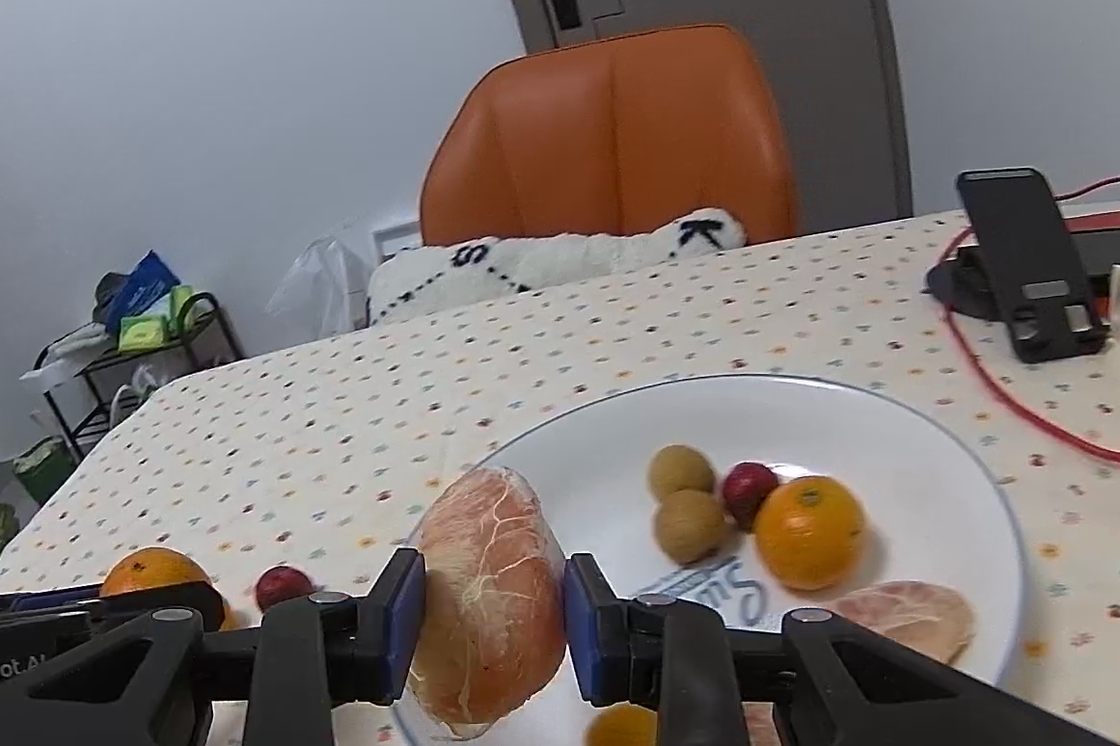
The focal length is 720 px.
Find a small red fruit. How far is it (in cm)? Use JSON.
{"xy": [748, 482], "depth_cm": 25.0}
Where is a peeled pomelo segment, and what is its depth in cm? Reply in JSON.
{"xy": [924, 617], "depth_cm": 17.1}
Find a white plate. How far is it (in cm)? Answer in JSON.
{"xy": [941, 521], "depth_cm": 20.4}
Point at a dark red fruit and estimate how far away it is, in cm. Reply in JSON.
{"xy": [282, 577], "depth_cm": 29.1}
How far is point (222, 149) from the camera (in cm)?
173.4
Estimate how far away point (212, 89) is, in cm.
164.9
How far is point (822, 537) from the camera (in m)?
0.209
